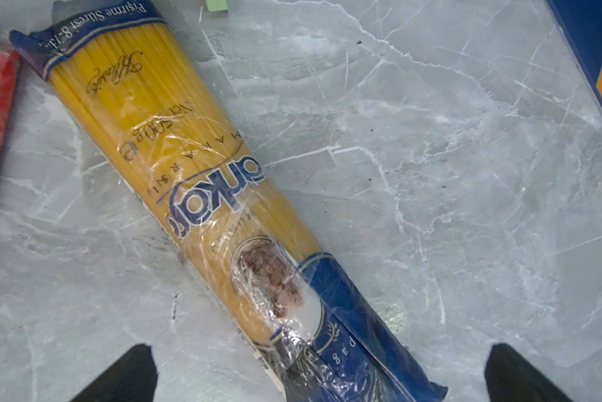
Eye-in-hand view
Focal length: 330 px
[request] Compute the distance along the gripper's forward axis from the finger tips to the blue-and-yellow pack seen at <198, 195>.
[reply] 0.085 meters
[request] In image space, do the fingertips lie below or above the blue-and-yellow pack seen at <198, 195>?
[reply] below
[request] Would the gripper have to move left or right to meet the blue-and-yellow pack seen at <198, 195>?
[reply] left
